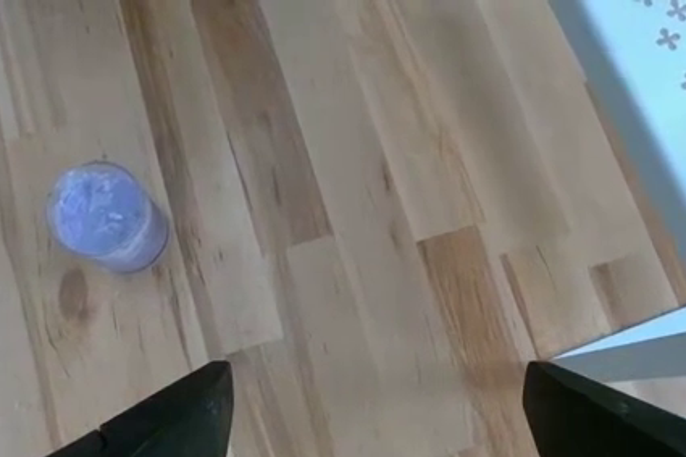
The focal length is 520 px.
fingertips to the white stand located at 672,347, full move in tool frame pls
4.2 inches to the right, 1.0 inches down, 2.7 inches forward.
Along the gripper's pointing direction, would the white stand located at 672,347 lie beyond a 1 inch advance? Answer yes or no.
Yes.
